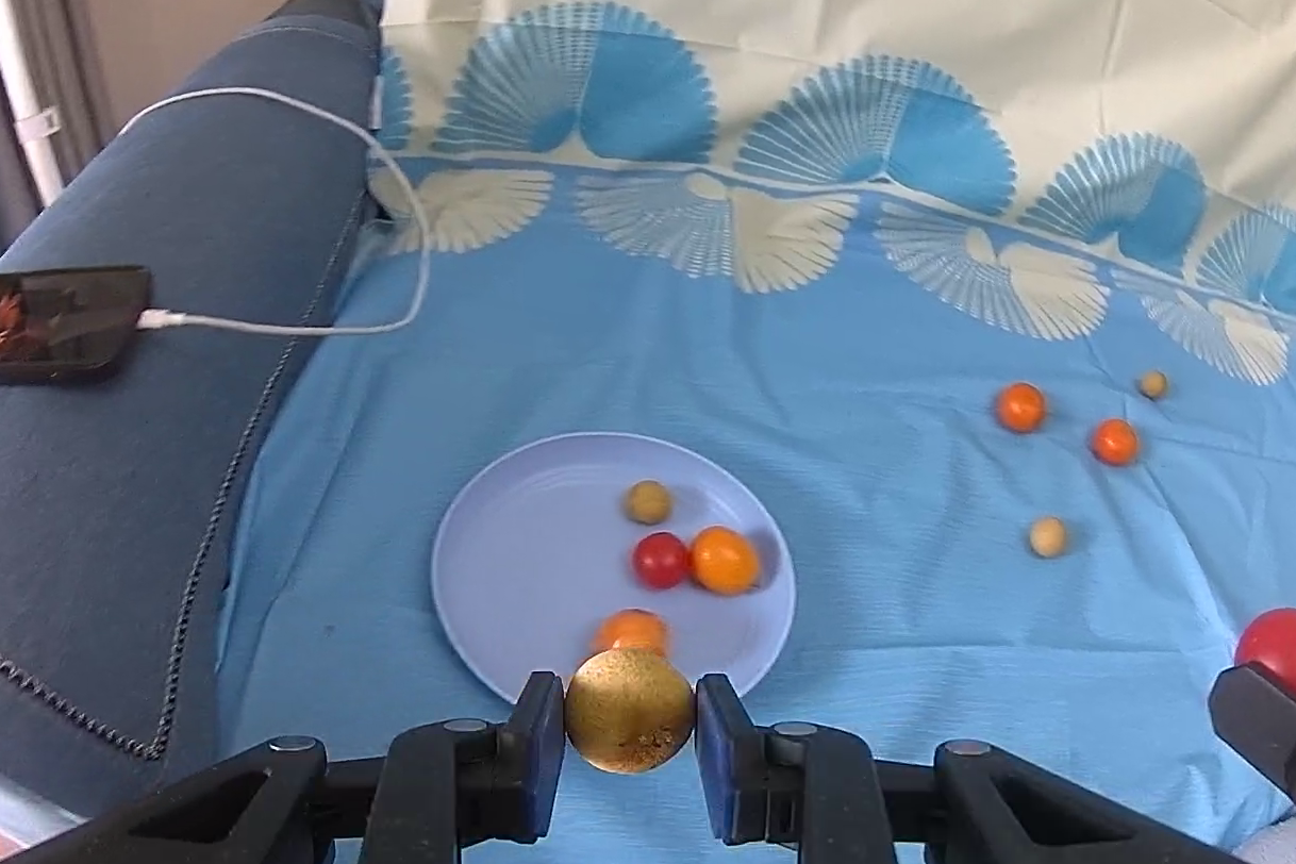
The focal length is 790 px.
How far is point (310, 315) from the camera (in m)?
0.53
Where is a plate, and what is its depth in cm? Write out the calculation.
Pixel: (534, 541)
Opposite edges: (431, 571), (789, 559)
Span in pixels = sqrt((789 - 431)**2 + (571 - 559)**2) = 358 px
Actual span ~ 20.1 cm
Depth = focal length * actual span / span in pixels = 790 * 20.1 / 358 = 44.4 cm
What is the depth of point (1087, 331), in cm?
66.3
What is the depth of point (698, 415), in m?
0.54
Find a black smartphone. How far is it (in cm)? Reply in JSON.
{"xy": [44, 325], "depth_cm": 30.3}
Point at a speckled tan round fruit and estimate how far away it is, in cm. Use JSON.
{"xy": [646, 502], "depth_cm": 46.8}
